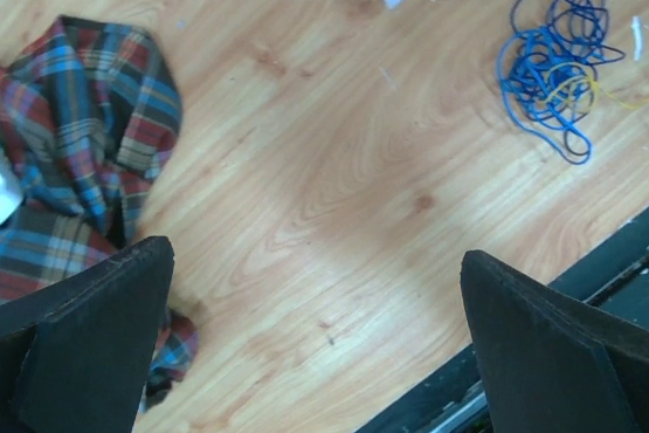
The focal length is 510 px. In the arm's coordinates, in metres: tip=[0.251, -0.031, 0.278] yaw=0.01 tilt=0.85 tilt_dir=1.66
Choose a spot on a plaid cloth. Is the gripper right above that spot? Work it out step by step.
Plaid cloth: at (47, 142)
Where the gripper would land: (347, 207)
Gap right in the image ≈ -0.215 m
Gap up in the image ≈ 0.047 m
Image right, in the arm's axes = (cos(yaw), sin(yaw)) = (cos(0.01), sin(0.01)) = (1.000, 0.010)
Image up, in the arm's axes = (-sin(yaw), cos(yaw)) = (-0.010, 1.000)
Move = gap right * image right + gap up * image up = -0.215 * (1.000, 0.010) + 0.047 * (-0.010, 1.000) = (-0.215, 0.045) m
Goal = tip + move = (0.251, -0.031) + (-0.215, 0.045) = (0.036, 0.014) m
Length of the move = sqrt((-0.215)^2 + 0.045^2) = 0.220 m
Lined up (within 0.02 m)? 0.220 >= 0.02, so no
